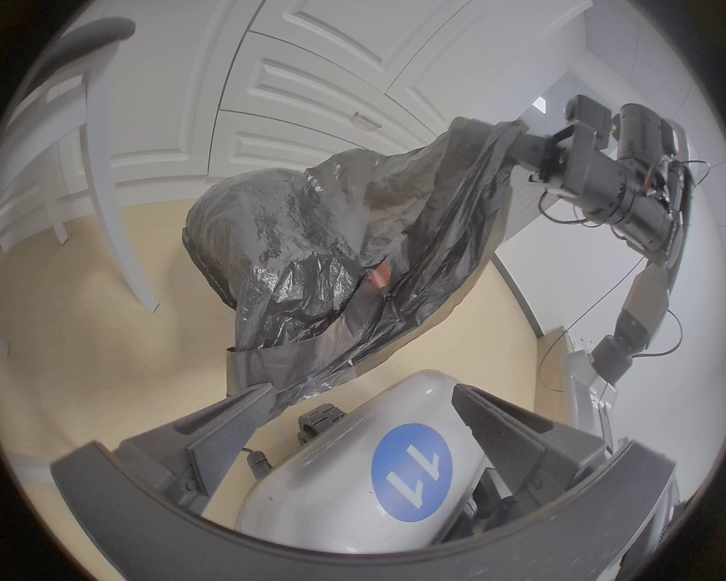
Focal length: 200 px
### Which of these two is further from the camera: the spot at pixel (384, 470), the spot at pixel (502, 298)?
spot at pixel (502, 298)

### I want to know how far the spot at pixel (484, 353) is from the camera. (in centimetres) Number only.
83.1

### So how far away from us is the spot at pixel (504, 214) in this picture? (in centimetres) Number only.
13.8

### How far apart, point to point, are the spot at pixel (393, 366) and the spot at pixel (504, 214)? (in centimetres) Number only.
46.0

### Which sits in front relative to the camera, the spot at pixel (205, 383) or the spot at pixel (393, 366)?
spot at pixel (205, 383)

### Depth of the spot at pixel (404, 138) from the viewer? (in centimetres) Number only.
60.1

### What is the true 3D distance from the spot at pixel (484, 353) to the spot at pixel (205, 383)? (in centimetres) Number only.
104.2

